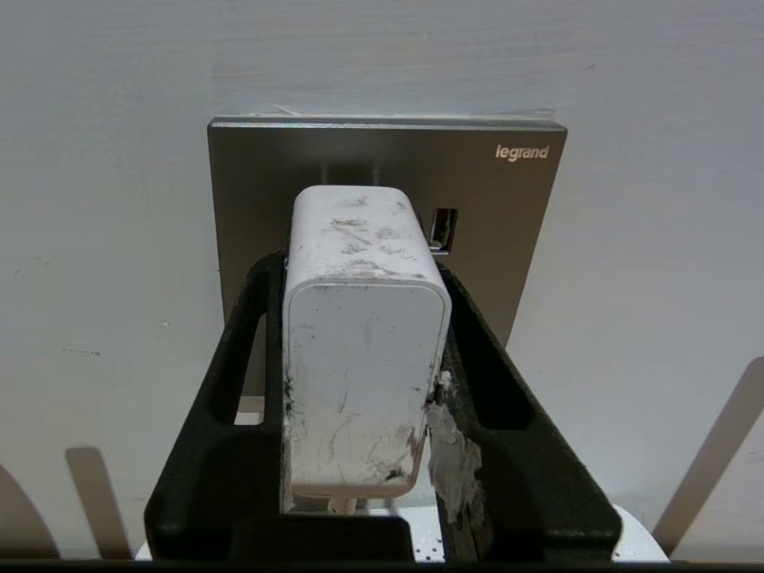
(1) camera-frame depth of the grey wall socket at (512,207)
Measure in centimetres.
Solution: The depth is 14.1 cm.
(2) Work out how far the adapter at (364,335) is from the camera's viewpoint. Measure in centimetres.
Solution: Maybe 9.4 cm.
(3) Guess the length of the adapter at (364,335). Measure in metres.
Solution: around 0.071 m
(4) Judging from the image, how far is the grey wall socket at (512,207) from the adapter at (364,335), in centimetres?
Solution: Roughly 7.2 cm in a straight line.
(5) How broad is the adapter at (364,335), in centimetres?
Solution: 3.0 cm wide.
